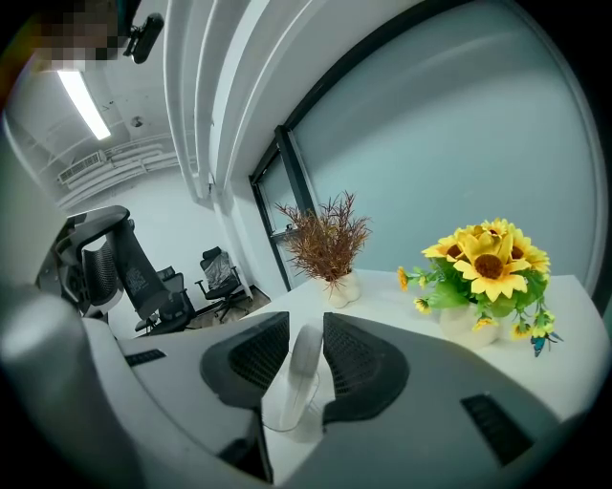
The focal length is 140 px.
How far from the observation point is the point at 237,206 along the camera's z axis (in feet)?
5.48

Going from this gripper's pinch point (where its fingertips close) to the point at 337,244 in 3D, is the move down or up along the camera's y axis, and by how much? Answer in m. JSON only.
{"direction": "up", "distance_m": 0.052}

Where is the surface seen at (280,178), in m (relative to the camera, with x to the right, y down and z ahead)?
(-0.238, -0.629, 1.303)

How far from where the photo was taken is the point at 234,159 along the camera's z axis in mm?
1224

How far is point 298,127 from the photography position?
2.985 feet

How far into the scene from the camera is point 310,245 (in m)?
0.34

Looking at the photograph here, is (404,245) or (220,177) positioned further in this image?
(220,177)

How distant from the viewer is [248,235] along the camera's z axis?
68.05 inches

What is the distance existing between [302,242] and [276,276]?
168.8cm

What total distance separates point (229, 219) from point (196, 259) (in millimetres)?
961

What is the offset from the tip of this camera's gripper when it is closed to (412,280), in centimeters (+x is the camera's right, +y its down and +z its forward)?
(15.8, -0.1, 6.7)

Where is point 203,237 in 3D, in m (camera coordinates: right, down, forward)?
(-1.829, -0.114, 2.271)

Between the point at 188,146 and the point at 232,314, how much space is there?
112.74 inches

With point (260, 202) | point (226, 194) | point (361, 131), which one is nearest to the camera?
point (361, 131)

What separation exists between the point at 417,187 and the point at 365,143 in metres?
0.34

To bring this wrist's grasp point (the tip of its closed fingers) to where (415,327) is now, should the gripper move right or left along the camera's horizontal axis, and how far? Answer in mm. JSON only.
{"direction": "right", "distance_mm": 203}

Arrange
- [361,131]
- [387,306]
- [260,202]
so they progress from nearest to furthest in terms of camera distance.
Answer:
[387,306] → [361,131] → [260,202]

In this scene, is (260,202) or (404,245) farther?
(260,202)

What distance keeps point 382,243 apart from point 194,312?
6.911ft

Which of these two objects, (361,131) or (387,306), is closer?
(387,306)

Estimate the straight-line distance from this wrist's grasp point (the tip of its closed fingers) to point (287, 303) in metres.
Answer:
0.39

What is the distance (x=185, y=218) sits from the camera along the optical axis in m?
2.11

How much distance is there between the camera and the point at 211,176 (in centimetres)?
186.3

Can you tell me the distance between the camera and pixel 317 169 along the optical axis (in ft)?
3.09

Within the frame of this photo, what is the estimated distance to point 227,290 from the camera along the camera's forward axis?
1.74m

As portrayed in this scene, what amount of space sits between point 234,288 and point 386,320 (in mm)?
2002

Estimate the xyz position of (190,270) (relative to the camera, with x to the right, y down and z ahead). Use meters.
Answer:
(-2.014, 0.477, 2.127)
